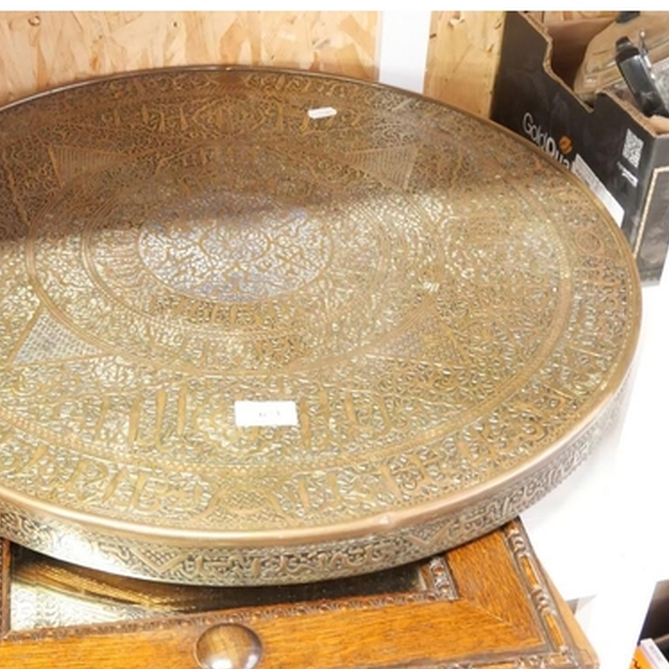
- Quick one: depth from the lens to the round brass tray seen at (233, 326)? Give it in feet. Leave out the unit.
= 4.1
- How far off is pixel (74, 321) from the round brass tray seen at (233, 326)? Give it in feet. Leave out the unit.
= 0.4
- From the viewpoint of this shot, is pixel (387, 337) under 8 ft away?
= Yep
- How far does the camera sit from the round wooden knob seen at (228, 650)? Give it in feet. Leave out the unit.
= 3.7
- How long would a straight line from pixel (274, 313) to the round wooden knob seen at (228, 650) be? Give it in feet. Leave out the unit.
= 0.9
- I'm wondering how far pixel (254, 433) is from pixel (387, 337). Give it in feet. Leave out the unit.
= 0.5
